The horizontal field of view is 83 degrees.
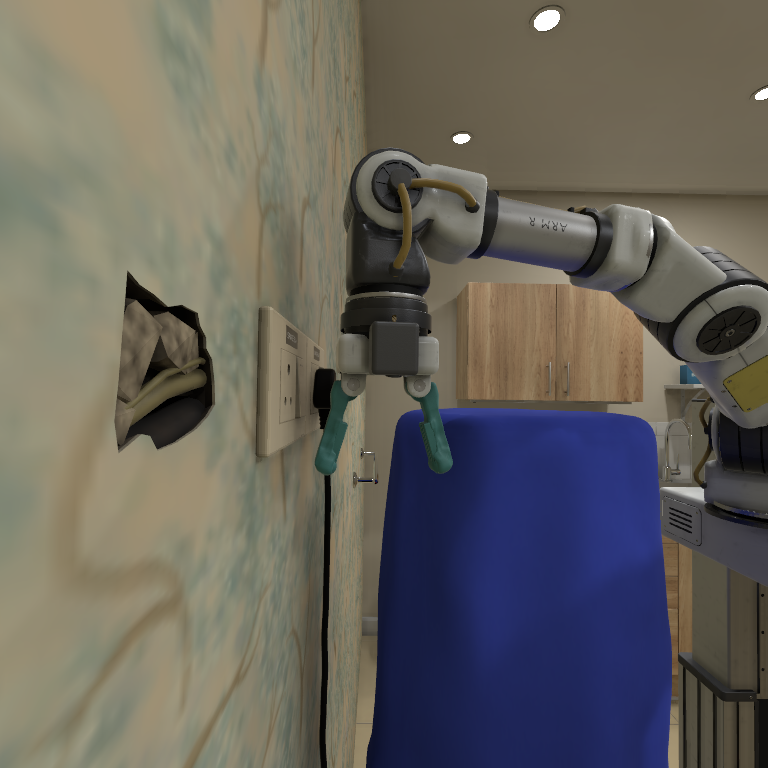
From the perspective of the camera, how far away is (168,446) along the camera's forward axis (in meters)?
0.145

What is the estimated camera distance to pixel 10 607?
83 millimetres

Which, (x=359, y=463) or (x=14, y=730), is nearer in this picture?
(x=14, y=730)

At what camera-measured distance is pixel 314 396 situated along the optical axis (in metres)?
0.398

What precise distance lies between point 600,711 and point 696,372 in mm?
344

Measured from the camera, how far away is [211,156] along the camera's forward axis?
17.8 centimetres

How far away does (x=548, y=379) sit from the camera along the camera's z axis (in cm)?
215.5

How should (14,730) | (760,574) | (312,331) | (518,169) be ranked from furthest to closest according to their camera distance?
(518,169), (760,574), (312,331), (14,730)

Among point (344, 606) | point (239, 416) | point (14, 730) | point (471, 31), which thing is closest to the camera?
point (14, 730)

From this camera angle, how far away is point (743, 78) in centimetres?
163.7

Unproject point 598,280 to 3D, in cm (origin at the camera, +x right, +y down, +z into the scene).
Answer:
(18.1, -8.7, 36.3)

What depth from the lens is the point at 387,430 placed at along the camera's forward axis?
2504mm

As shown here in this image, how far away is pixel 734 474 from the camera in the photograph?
567mm

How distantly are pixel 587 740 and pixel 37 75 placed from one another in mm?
501

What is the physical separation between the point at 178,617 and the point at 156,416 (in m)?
0.073

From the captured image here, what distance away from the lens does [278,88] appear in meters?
0.291

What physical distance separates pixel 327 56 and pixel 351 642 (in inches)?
57.19

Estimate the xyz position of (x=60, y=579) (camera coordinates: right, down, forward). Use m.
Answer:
(-0.072, 0.044, 0.096)

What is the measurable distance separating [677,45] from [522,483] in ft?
6.237

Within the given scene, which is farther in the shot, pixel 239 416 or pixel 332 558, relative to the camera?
pixel 332 558

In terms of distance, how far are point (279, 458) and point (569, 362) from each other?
2.102 m

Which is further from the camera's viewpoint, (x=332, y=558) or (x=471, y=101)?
(x=471, y=101)

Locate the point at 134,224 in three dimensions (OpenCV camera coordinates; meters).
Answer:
(-0.071, -0.046, 0.123)
